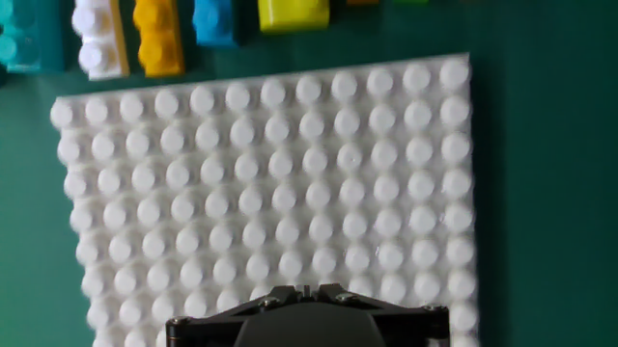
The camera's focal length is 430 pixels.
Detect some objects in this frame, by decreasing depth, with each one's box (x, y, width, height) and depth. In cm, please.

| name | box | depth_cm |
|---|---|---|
| white studded baseplate | [51, 55, 427, 292] | 40.6 |
| white studded baseplate | [71, 0, 58, 80] | 38.6 |
| blue toy block | [0, 0, 65, 73] | 38.5 |
| yellow toy block | [133, 0, 51, 78] | 38.4 |
| blue toy block | [193, 0, 45, 47] | 36.0 |

